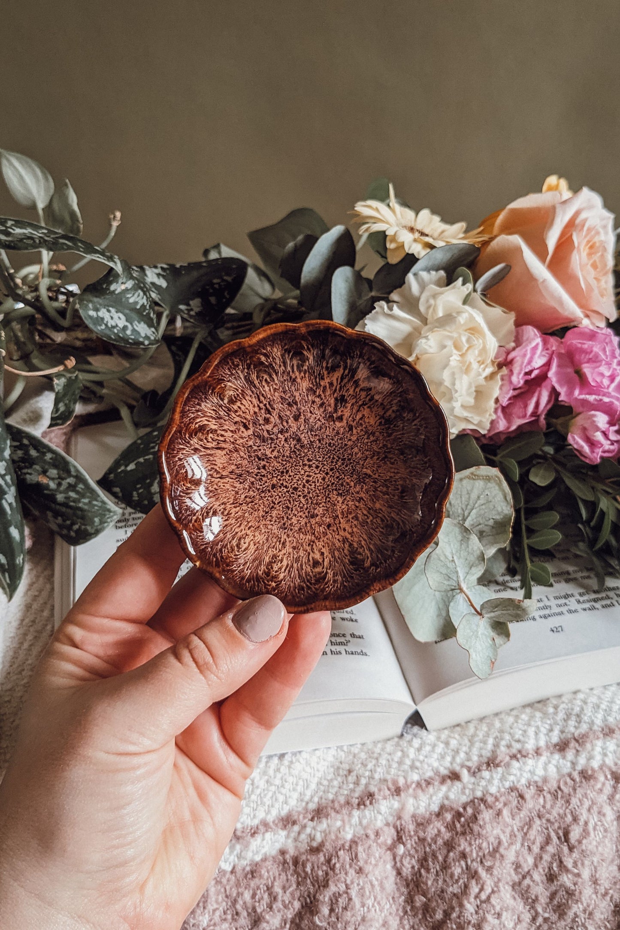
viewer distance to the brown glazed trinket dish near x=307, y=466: 24 centimeters
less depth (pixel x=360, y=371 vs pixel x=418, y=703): pixel x=360, y=371
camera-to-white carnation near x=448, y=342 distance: 26 centimeters
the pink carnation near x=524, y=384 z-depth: 29 centimeters
